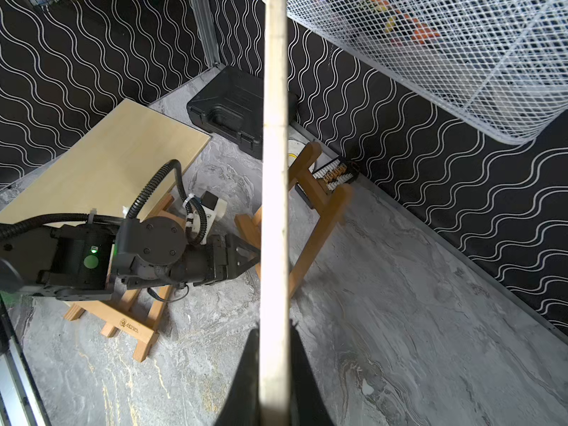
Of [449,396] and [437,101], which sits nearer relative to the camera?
[437,101]

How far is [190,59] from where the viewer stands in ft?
2.396

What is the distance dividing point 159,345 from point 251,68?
67.1cm

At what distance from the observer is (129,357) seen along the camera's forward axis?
41.1 centimetres

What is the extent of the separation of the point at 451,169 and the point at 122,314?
63.0 cm

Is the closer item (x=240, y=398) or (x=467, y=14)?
(x=240, y=398)

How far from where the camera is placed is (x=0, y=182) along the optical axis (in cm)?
57.7

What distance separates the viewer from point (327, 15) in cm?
31.4

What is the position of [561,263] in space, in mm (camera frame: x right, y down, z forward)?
(463, 79, 413)

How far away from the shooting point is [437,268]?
506mm

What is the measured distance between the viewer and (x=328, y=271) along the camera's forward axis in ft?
1.612

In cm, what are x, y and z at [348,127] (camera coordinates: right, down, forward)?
(14.9, -18.8, 55.9)

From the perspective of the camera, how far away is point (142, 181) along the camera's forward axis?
0.556m

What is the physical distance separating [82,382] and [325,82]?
2.296 ft

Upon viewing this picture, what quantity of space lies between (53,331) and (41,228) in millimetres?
291

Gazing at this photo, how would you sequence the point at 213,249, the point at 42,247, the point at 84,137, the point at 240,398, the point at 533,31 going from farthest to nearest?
the point at 84,137 > the point at 213,249 > the point at 42,247 > the point at 533,31 > the point at 240,398

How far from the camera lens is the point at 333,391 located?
0.407 metres
